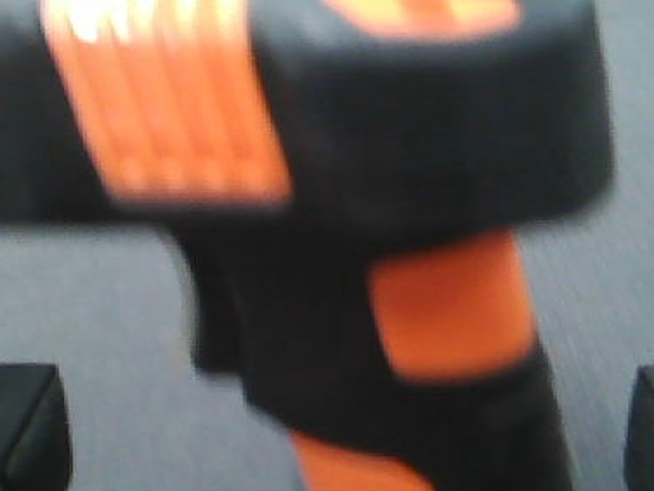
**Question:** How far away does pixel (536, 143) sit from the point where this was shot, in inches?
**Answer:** Pixel (536, 143) sits about 3.5 in away.

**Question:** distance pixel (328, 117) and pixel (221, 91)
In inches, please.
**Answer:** 0.4 in

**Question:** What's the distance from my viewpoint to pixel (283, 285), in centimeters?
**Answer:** Pixel (283, 285) sits about 11.9 cm away.

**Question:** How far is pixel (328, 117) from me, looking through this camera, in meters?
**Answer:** Maybe 0.086 m.

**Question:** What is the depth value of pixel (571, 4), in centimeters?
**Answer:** 8.6 cm, roughly.

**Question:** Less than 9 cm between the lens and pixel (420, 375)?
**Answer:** Nope.

